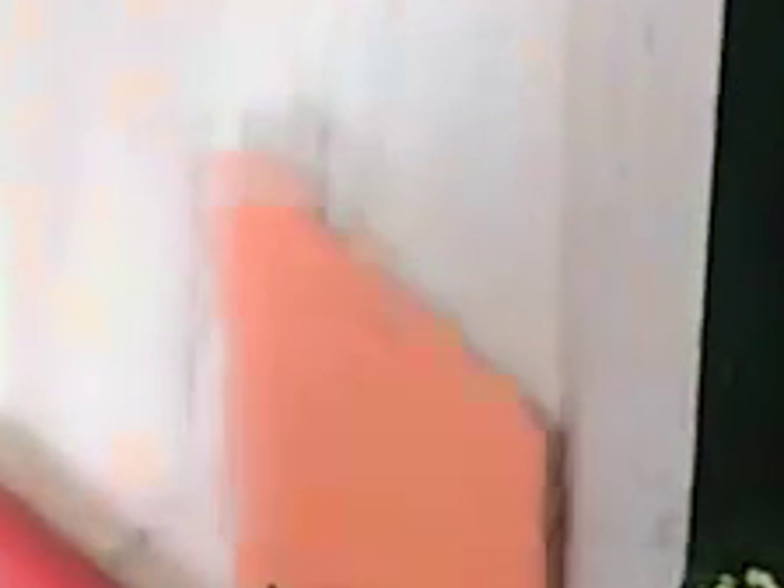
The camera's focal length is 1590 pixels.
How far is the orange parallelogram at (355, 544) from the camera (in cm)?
13.5
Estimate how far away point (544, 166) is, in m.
0.124
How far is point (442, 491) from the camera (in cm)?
13.1
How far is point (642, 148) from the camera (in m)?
0.124
